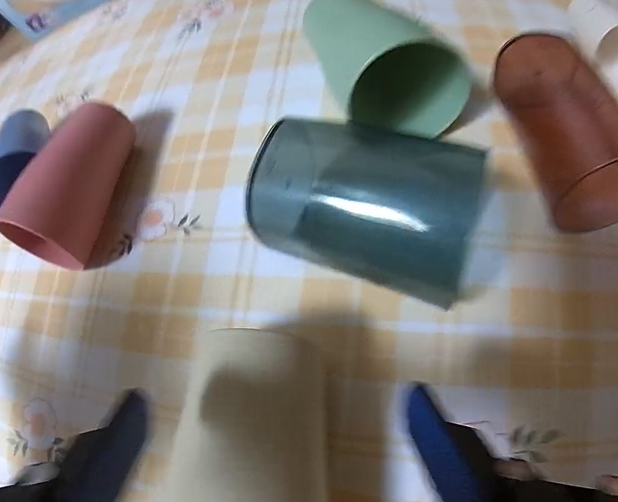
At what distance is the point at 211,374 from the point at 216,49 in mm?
273

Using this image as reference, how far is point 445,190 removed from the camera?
129 millimetres

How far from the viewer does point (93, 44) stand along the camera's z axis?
36.9cm

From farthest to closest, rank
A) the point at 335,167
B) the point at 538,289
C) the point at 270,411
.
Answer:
1. the point at 538,289
2. the point at 335,167
3. the point at 270,411

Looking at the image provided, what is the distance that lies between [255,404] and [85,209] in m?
0.163

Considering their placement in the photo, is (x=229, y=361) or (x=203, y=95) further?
(x=203, y=95)

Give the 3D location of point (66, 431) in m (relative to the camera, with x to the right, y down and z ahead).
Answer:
(-0.153, 0.111, 0.192)

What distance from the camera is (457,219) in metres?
0.126

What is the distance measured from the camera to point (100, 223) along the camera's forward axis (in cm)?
22.3

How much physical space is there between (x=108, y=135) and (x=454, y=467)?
0.256 metres

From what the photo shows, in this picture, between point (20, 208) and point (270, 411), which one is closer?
point (270, 411)

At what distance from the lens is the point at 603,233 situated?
170 mm

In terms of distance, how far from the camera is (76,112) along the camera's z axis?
8.76 inches

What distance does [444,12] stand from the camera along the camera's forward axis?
0.845ft

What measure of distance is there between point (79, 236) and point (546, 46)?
28.1 cm

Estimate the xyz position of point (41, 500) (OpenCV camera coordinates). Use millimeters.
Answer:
(-54, 49, 52)

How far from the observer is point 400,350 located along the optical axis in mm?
173

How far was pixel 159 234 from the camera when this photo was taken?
228mm

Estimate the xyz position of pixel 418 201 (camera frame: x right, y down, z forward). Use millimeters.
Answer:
(38, -18, 132)

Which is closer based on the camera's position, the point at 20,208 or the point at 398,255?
the point at 398,255

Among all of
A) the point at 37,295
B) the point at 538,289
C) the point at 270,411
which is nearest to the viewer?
the point at 270,411

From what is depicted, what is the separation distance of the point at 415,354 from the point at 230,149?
166 millimetres

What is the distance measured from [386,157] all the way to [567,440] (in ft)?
0.504
